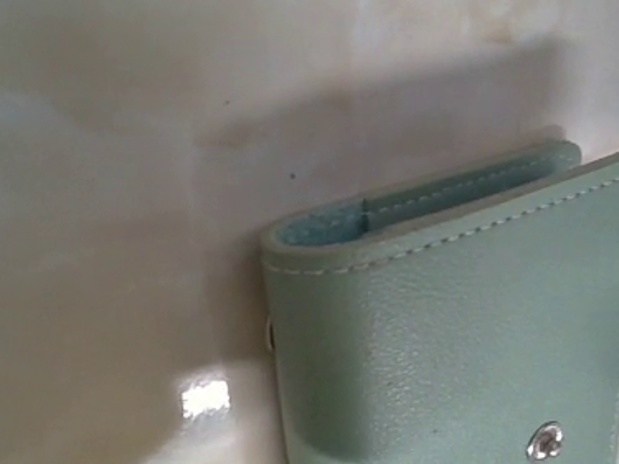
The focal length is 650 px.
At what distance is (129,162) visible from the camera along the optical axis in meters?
0.084

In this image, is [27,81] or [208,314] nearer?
[27,81]

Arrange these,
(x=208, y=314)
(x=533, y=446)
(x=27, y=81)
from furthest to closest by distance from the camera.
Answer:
(x=533, y=446) > (x=208, y=314) > (x=27, y=81)

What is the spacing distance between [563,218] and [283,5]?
5.4cm

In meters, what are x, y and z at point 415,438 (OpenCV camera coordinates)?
(0.017, 0.033, 0.100)

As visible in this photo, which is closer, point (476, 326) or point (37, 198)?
point (37, 198)

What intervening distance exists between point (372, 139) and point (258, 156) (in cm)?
2.1

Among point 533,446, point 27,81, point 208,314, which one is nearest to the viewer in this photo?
point 27,81

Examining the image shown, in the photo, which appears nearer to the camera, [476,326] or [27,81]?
[27,81]

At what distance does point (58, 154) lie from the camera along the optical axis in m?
0.079

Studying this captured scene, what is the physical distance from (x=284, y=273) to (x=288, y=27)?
34mm

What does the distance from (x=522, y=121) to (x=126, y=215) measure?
0.080 meters

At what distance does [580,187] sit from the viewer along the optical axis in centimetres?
10.3

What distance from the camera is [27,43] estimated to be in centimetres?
7.4

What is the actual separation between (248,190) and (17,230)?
31mm

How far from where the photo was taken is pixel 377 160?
108 millimetres

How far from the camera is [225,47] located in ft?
0.287

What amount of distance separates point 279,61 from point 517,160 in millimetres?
55

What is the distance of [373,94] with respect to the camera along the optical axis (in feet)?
0.341

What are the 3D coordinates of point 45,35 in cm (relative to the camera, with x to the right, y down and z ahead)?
(-2.9, -2.2, 7.5)

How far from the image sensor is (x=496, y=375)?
0.105 meters

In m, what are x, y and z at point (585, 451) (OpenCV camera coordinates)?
(0.057, 0.045, 0.128)

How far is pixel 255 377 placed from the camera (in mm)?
105
